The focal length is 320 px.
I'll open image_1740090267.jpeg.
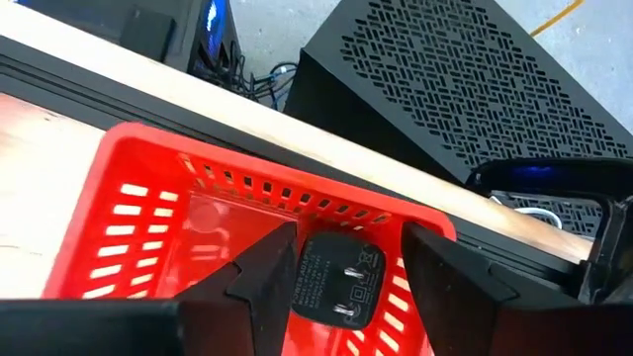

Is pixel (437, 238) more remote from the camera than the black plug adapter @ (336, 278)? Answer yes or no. no
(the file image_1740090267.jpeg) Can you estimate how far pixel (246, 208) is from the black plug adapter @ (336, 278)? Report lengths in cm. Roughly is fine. 5 cm
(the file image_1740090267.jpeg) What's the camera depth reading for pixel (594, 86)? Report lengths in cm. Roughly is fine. 105 cm
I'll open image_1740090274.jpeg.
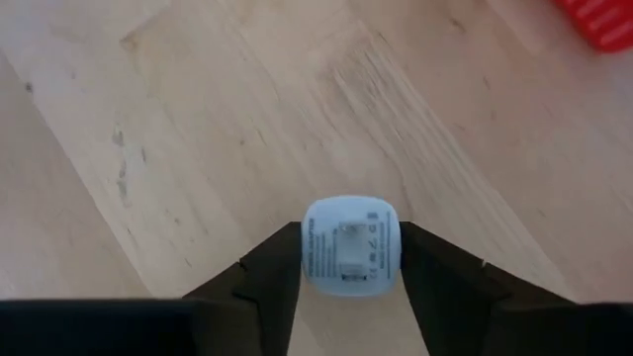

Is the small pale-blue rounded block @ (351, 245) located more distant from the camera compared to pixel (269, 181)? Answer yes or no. no
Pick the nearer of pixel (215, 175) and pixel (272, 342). pixel (272, 342)
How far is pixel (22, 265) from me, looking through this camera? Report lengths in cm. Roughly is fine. 13 cm
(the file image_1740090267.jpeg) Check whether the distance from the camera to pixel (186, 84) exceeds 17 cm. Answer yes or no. no
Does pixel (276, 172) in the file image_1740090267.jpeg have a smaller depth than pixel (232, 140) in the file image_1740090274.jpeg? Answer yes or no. yes
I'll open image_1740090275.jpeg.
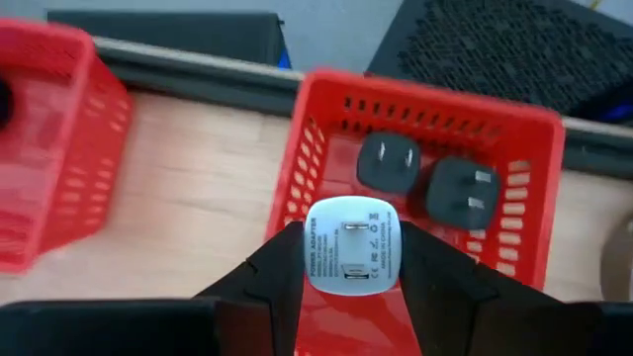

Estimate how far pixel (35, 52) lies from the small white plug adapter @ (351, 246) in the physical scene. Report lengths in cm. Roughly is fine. 20 cm
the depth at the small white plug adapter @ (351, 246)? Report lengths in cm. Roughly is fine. 9 cm
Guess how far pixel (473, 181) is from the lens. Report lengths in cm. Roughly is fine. 14 cm
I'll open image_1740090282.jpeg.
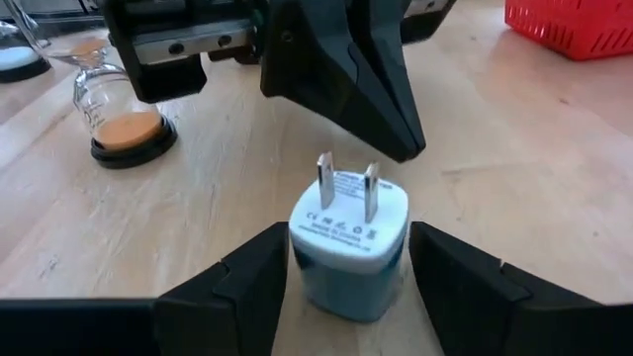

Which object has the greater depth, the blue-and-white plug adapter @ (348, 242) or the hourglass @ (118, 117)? the hourglass
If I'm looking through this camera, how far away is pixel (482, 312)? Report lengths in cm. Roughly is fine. 7 cm
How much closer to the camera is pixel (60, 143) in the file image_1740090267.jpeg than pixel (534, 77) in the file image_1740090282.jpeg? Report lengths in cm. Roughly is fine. 7 cm
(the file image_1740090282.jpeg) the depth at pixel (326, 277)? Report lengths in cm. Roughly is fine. 9 cm
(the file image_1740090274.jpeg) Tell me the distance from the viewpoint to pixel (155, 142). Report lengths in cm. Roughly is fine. 14 cm
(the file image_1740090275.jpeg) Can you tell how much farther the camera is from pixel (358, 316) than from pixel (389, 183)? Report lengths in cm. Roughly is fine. 3 cm
